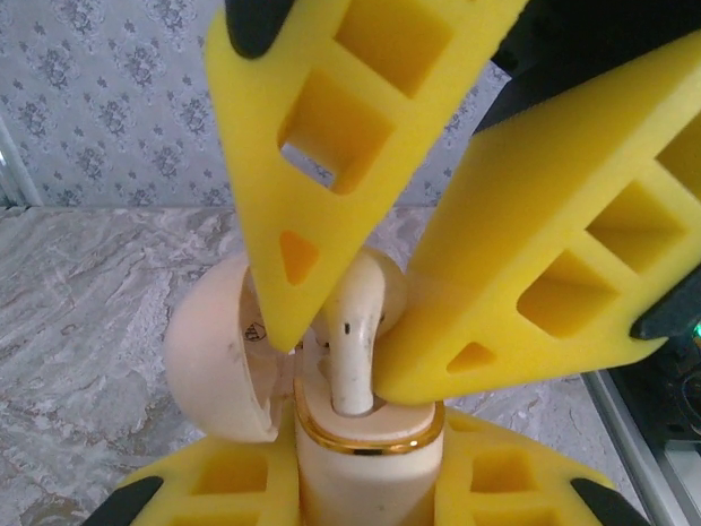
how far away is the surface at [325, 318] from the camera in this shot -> 2.4 in
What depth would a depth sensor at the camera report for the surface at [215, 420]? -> 2.6 in
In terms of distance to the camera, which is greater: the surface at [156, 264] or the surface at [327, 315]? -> the surface at [156, 264]
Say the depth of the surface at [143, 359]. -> 14.6 in
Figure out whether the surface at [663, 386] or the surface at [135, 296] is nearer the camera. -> the surface at [663, 386]
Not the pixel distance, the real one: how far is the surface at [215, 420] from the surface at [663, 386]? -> 14.6 in
